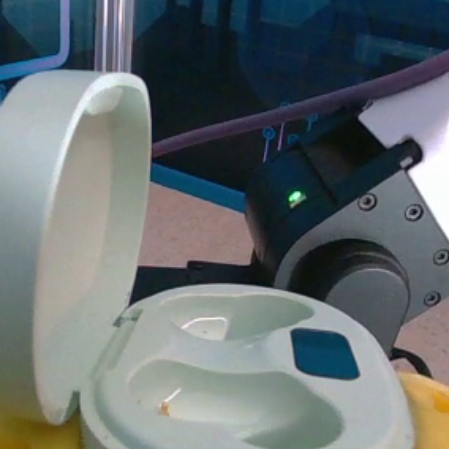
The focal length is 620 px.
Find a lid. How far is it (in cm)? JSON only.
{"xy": [21, 329], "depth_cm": 5.5}
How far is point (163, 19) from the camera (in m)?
0.848
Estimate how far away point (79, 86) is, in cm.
6.4
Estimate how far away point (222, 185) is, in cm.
88.9
